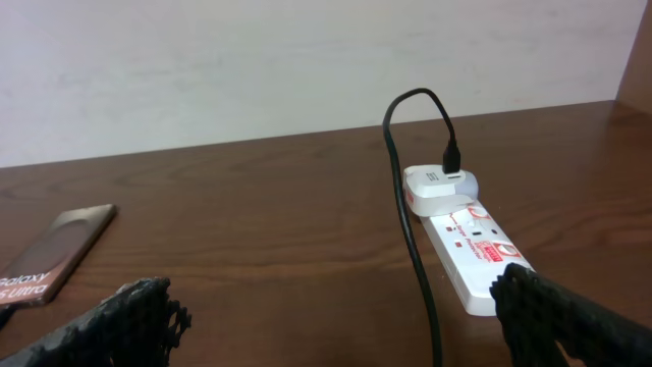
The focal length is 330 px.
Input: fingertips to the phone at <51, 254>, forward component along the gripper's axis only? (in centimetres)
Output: Looks like 23.3 cm.
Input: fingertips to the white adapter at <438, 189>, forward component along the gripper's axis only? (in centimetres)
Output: Looks like 22.6 cm.
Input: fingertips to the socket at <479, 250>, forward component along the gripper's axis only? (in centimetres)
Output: Looks like 17.0 cm.
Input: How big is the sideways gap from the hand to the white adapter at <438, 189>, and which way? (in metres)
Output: About 0.114 m right.
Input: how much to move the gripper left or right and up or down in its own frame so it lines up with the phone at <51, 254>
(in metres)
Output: Move 0.313 m left and 0.160 m down.
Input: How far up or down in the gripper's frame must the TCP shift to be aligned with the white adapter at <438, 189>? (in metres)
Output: Go 0.072 m down.
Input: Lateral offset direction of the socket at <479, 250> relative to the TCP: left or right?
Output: Right, that's it.
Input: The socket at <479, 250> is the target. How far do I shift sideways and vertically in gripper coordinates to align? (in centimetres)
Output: You'd move 13.7 cm right and 10.5 cm down.
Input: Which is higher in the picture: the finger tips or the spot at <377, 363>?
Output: The finger tips are higher in the picture.
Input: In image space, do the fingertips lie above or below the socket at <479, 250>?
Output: The fingertips appear below the socket at <479, 250> in the frame.
